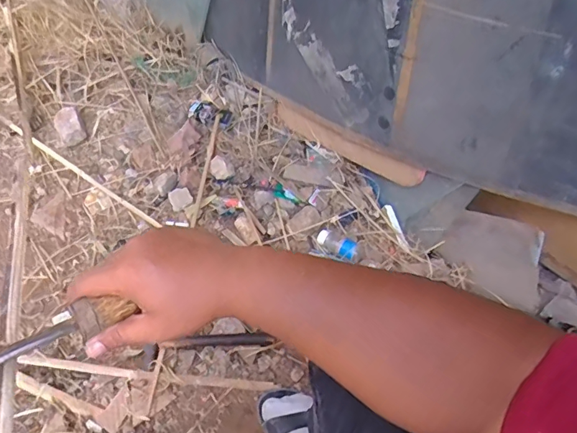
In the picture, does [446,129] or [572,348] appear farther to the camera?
[446,129]

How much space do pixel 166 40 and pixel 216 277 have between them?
1243 mm

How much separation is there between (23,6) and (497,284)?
4.780 ft

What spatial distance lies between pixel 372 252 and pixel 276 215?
0.230m

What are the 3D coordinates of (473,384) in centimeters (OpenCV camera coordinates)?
(12.2, 11.0, 29.9)

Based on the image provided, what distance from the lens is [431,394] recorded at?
0.311 m

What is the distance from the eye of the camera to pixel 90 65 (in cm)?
129.9

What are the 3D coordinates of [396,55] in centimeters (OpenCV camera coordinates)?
(20.3, -30.2, 84.8)

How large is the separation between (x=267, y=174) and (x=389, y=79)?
35.9cm

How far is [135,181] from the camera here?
3.559ft

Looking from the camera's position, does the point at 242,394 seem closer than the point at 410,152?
Yes

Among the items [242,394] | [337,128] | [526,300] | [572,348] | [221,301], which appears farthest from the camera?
[337,128]

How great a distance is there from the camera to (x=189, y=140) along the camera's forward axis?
1125 mm

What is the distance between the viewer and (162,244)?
1.199ft

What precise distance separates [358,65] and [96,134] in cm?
69.3

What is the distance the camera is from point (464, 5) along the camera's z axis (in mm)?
750

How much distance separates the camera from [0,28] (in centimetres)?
128.2

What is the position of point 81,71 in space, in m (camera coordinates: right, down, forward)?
(-0.588, -0.412, 1.285)

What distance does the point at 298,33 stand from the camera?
1.052m

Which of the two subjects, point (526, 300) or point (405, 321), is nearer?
point (405, 321)

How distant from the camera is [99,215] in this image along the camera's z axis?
3.376 feet

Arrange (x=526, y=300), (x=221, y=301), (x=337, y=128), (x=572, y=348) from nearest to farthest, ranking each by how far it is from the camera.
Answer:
1. (x=572, y=348)
2. (x=221, y=301)
3. (x=526, y=300)
4. (x=337, y=128)

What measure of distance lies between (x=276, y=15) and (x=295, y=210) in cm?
48.5
